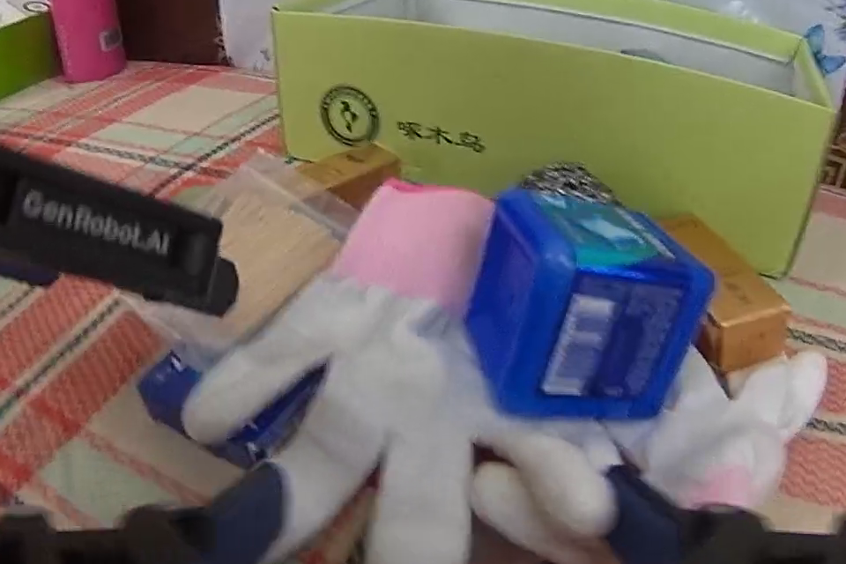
To slide the blue plastic container located at (586, 311) to the nearest side edge of the photo, which way should it move, left or right?

right

Which way should the blue plastic container located at (586, 311) slide to reach the nearer side edge of the photo, left or right?

right

